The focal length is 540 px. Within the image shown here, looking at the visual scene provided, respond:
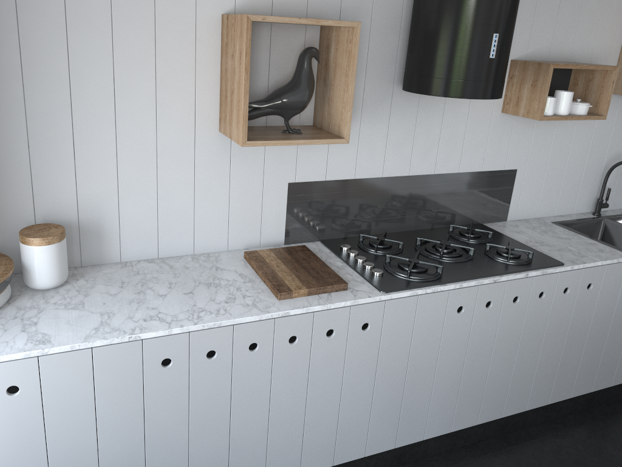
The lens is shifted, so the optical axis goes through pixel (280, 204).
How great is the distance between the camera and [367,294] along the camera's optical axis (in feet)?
6.75

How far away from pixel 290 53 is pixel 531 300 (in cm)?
152

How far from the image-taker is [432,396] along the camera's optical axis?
2342mm

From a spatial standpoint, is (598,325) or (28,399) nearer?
(28,399)

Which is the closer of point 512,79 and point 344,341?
point 344,341

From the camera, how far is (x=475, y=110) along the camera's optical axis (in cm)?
267

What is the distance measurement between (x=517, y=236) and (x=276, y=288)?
1.46 meters

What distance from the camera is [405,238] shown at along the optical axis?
104 inches

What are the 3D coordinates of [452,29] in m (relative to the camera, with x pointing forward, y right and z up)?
(2.06, 0.66, 0.67)

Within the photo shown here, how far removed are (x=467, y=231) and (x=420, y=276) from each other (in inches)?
26.1

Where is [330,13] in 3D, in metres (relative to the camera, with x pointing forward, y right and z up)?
(2.22, 0.20, 0.79)

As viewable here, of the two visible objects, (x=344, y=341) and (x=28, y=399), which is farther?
(x=344, y=341)

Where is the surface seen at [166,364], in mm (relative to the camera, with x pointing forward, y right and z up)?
(2418, -511, -719)

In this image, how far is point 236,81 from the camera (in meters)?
1.94

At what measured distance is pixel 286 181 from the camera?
7.83 feet

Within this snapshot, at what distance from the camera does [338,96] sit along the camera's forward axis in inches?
83.6

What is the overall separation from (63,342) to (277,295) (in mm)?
739

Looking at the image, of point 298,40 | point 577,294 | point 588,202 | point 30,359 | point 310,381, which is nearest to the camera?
point 30,359

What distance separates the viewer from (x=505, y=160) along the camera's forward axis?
2.85 meters

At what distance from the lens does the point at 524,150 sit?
2877mm

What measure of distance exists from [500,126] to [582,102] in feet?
1.27

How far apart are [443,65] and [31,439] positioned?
1.96 meters

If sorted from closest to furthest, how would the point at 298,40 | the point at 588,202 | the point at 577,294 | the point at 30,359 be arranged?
the point at 30,359 < the point at 298,40 < the point at 577,294 < the point at 588,202
